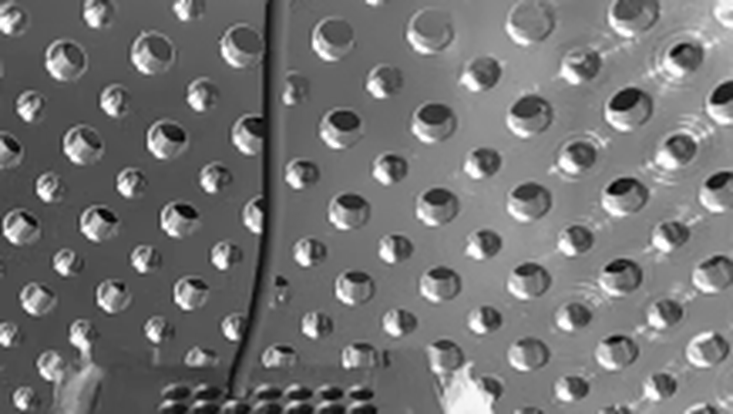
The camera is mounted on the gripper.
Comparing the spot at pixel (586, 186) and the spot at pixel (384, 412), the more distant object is the spot at pixel (586, 186).
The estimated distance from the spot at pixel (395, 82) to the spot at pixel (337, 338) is 2.6 inches.
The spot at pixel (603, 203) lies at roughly 9.2 inches from the camera.
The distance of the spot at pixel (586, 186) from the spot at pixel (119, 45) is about 4.2 inches.
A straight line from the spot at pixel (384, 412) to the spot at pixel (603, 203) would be 5.1 inches long.
